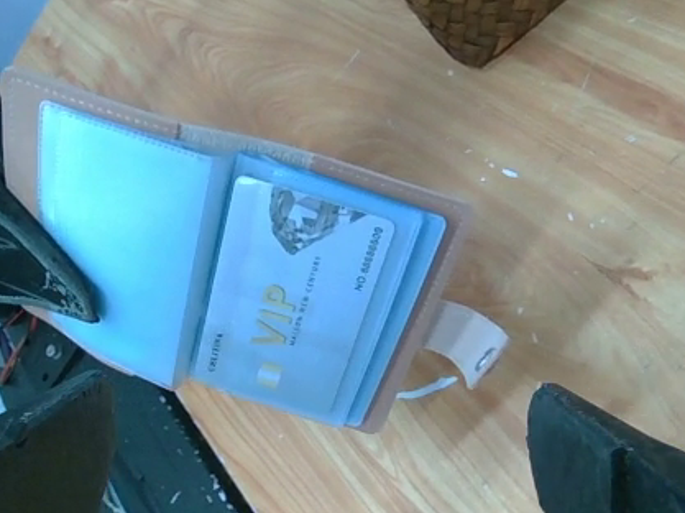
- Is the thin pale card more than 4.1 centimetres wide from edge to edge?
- yes
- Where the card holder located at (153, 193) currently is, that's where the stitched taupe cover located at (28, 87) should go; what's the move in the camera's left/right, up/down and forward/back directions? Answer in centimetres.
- right: 3.6 centimetres; down: 3.1 centimetres; forward: 0.9 centimetres
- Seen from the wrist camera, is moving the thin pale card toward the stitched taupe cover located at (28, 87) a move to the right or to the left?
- left
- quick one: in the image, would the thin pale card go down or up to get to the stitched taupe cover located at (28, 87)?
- up
